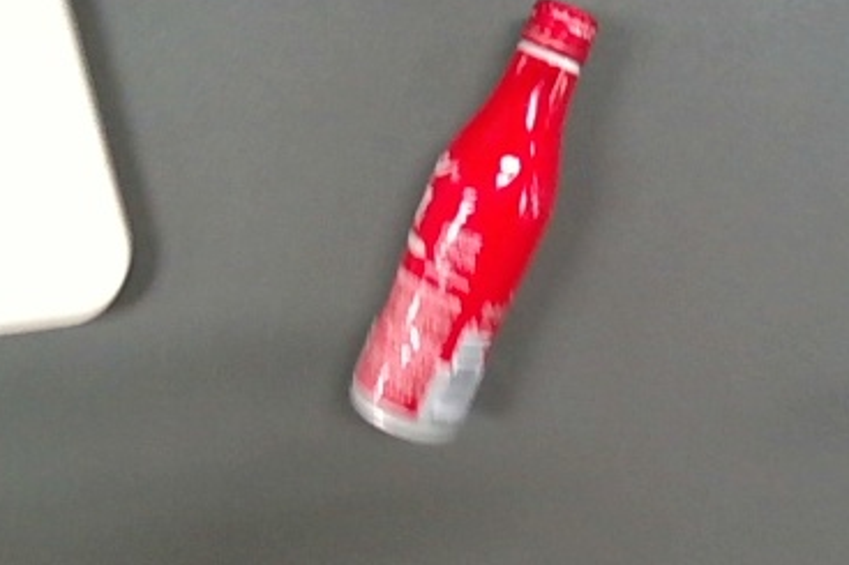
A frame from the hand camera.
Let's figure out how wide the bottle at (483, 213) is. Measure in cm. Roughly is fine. 5 centimetres
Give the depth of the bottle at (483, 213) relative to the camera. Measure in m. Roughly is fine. Somewhere near 0.35 metres.
